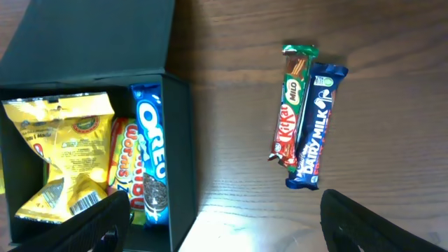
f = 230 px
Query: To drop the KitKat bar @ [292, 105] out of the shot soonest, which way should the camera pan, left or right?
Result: Left
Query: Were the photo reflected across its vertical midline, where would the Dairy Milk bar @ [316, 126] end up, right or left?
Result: Left
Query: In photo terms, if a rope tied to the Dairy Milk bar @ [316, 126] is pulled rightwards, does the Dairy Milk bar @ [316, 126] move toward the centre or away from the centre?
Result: Away from the centre
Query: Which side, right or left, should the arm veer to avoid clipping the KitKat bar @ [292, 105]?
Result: Left
